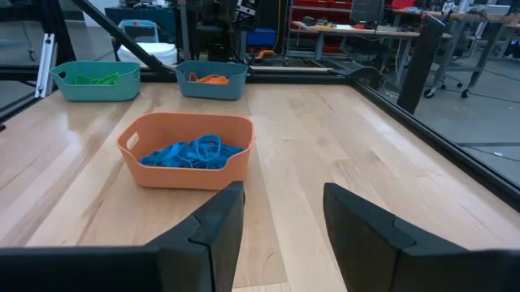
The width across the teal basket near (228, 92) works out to 14.8 cm.
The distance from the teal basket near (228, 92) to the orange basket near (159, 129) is 23.3 cm.
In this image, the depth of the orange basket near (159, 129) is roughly 36.8 cm.
